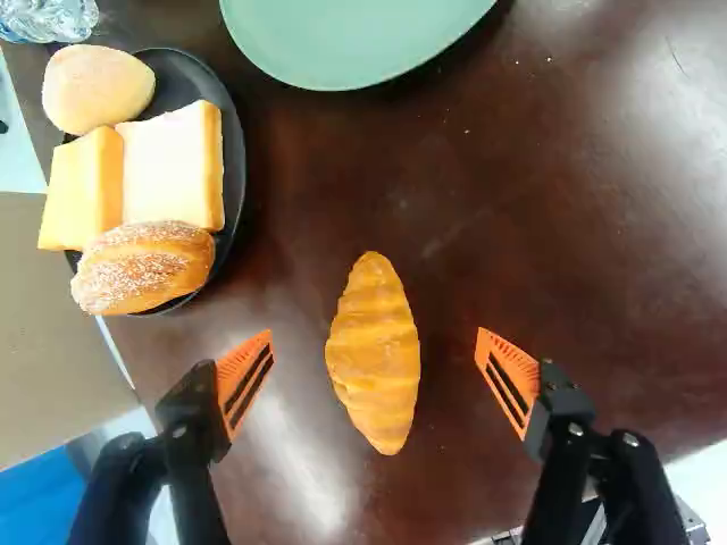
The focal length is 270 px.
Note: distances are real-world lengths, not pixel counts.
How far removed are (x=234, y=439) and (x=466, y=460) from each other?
20.7 cm

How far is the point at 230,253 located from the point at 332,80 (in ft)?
0.549

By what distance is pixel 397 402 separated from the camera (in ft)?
0.573

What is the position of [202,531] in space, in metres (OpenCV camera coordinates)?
(-0.050, 0.073, 0.076)

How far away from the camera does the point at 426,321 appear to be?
204 millimetres

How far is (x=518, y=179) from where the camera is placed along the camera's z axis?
18.5 centimetres

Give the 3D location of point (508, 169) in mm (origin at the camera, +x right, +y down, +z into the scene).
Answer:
(93, -77, 186)

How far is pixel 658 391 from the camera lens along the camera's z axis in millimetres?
167

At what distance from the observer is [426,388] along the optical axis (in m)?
0.205

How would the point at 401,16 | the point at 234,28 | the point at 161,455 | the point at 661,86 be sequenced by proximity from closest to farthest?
1. the point at 161,455
2. the point at 661,86
3. the point at 401,16
4. the point at 234,28

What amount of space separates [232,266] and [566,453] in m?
0.262

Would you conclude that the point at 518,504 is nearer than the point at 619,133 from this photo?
No

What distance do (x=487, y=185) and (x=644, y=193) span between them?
0.306 ft

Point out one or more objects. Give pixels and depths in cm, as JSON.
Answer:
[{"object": "green plate", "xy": [357, 34], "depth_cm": 20.6}, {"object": "croissant", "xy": [372, 352], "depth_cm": 17.2}]

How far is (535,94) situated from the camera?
0.180 m

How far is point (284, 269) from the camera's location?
0.767ft

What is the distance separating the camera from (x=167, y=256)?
196 millimetres

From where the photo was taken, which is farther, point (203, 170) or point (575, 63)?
point (203, 170)
